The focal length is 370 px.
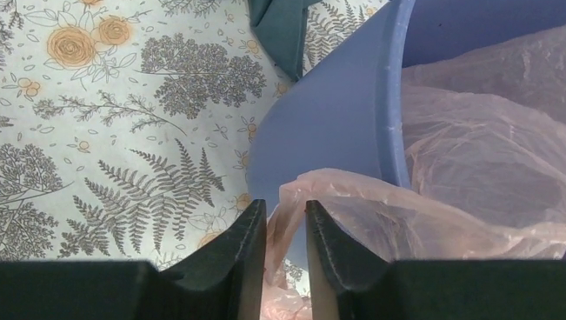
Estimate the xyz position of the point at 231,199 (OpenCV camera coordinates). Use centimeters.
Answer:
(-5.3, 4.1, 38.9)

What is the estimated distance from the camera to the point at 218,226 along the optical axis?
0.38m

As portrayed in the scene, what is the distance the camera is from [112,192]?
0.35m

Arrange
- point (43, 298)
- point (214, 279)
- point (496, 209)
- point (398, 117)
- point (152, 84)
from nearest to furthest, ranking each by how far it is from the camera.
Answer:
point (43, 298), point (214, 279), point (398, 117), point (496, 209), point (152, 84)

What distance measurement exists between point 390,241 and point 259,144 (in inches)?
8.75

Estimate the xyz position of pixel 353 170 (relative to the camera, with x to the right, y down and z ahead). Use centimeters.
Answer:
(3.1, 0.5, 16.3)

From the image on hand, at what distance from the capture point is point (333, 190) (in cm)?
14.3

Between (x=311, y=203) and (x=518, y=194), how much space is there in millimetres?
116

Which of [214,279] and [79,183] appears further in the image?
[79,183]

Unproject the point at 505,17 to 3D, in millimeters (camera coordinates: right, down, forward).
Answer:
(158, -101, 258)

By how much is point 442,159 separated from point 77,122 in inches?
12.19

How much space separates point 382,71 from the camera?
14.3 cm

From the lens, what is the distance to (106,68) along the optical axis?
35.7cm

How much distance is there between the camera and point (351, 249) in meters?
0.09

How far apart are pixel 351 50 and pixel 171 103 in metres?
0.23

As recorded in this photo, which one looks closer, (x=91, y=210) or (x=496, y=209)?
(x=496, y=209)

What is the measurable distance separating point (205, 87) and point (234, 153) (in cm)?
7.5

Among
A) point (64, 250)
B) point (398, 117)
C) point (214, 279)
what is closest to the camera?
point (214, 279)

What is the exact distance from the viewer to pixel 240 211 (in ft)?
1.28

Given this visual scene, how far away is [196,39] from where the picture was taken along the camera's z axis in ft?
1.30

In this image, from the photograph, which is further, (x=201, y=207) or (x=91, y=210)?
(x=201, y=207)

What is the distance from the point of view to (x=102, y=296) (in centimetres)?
3.3

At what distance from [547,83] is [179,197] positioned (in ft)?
1.03
